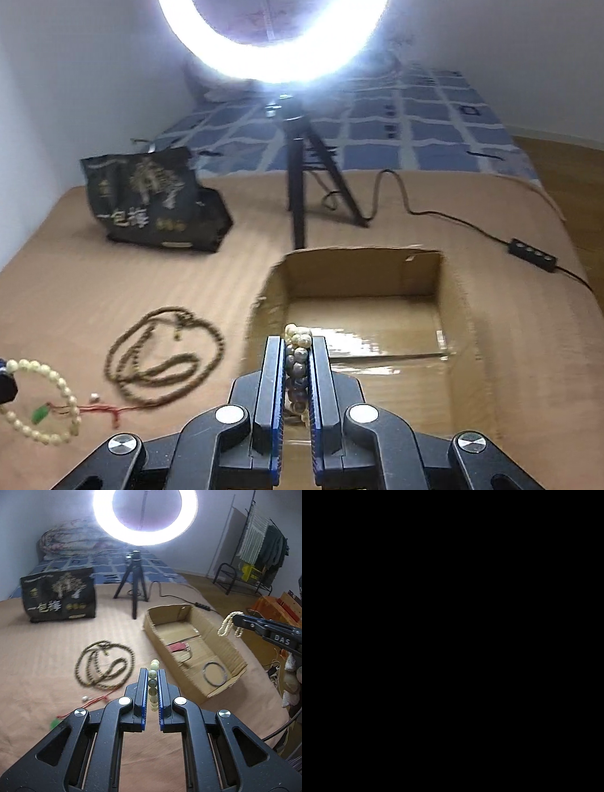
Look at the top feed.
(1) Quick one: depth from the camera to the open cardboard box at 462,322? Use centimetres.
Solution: 25.9
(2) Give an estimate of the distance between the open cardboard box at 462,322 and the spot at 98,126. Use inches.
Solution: 35.5
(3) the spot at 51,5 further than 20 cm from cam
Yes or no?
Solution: yes
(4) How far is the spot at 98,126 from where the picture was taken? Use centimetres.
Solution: 75.3
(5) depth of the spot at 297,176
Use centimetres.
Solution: 38.8
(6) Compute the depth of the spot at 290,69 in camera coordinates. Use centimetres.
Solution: 32.0
